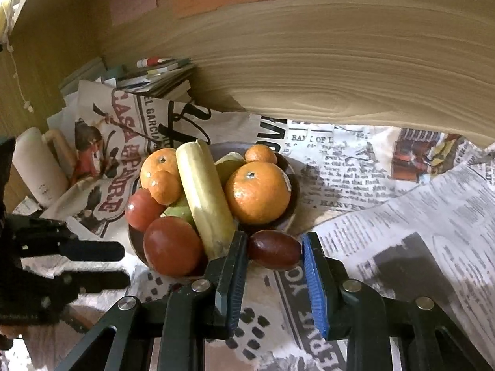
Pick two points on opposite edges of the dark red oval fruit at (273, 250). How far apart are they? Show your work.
Real size ≈ 1.9 cm
Edge pixels: (270, 269), (278, 231)
Apparent size = √((278 - 270)² + (269 - 231)²) = 39 px
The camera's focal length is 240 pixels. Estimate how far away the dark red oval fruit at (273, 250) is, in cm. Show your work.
Distance = focal length · real size / apparent size = 240 · 1.9 / 39 = 11.7 cm
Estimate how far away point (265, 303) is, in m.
0.18
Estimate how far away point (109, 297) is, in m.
0.18
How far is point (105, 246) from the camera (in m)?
0.16
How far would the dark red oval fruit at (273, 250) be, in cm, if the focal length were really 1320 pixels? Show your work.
Distance = focal length · real size / apparent size = 1320 · 1.9 / 39 = 64.3 cm
